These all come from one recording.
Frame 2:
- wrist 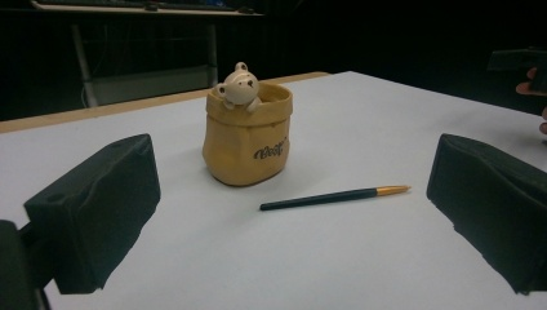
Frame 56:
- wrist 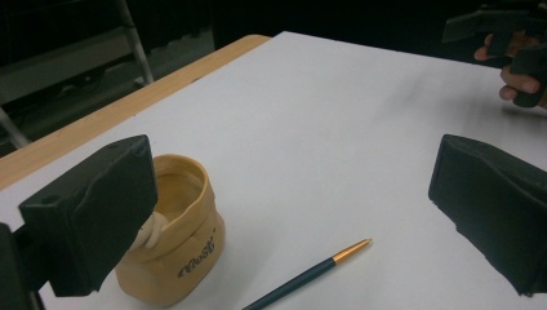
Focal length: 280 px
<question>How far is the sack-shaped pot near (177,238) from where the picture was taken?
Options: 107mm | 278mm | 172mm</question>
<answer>172mm</answer>
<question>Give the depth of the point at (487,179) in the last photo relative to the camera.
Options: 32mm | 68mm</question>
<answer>68mm</answer>
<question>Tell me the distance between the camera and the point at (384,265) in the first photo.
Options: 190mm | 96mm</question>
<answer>190mm</answer>
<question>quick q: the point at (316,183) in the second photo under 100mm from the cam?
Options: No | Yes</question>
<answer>No</answer>
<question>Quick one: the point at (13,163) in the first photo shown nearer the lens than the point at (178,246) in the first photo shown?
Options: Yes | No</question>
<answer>No</answer>
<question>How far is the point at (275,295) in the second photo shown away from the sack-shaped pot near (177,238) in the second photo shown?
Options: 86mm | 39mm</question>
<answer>86mm</answer>
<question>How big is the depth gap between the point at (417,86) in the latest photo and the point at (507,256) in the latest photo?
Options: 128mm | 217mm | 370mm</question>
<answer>370mm</answer>
